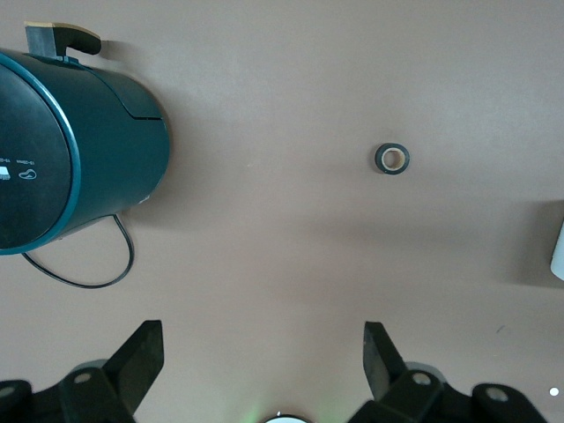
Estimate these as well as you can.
the black tape roll width, estimated: 57 millimeters
